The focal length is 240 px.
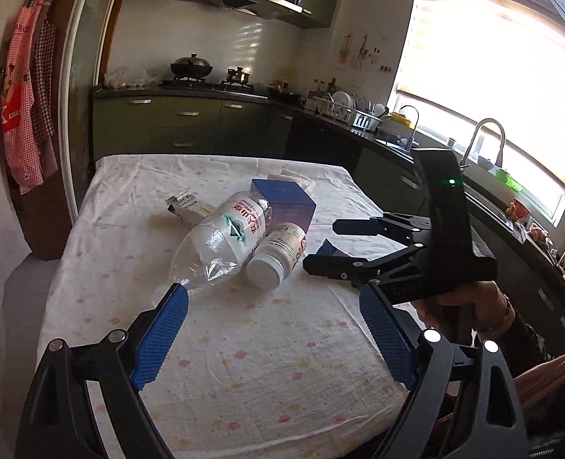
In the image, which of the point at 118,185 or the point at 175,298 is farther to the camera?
the point at 118,185

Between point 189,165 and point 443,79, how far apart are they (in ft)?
5.440

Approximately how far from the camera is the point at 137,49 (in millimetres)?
1165

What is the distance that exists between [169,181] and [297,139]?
1.213 m

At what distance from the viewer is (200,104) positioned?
1337mm

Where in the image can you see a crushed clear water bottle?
(222, 240)

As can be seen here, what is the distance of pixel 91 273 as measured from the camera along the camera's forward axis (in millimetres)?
196

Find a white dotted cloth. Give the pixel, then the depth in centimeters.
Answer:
[257,356], 19.1 centimeters

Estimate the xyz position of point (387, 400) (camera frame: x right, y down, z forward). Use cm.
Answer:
(10.3, 16.6, 17.2)

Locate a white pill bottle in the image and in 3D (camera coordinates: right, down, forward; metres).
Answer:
[277, 258], at (-0.006, 0.030, 0.247)

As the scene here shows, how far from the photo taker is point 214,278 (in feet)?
0.684

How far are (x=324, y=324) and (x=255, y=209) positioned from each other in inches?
5.83

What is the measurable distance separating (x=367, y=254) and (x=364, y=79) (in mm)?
1722

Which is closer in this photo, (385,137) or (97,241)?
(97,241)

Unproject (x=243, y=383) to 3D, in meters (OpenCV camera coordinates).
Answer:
(-0.030, 0.127, 0.166)

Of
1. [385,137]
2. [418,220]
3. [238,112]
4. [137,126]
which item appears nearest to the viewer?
[418,220]

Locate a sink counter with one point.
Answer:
(479, 189)

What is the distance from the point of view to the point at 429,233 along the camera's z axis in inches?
7.52

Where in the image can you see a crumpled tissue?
[292,173]

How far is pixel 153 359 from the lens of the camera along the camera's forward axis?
70mm

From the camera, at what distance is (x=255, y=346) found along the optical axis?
0.654 ft

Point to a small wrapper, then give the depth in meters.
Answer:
(185, 205), 0.301 meters

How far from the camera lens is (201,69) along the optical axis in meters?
1.327
